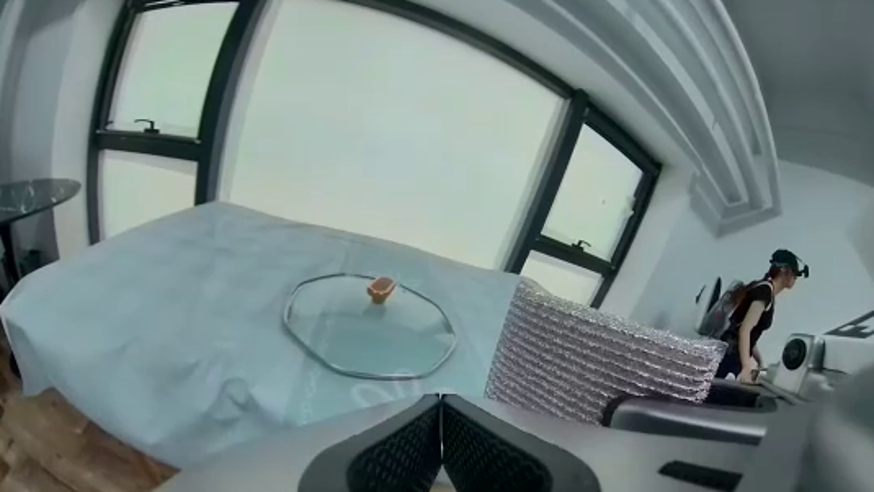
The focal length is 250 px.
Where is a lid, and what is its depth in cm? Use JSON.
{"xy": [371, 332], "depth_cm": 39.0}
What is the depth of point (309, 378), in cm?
26.0
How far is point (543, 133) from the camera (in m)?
1.246
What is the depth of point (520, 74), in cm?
109.5
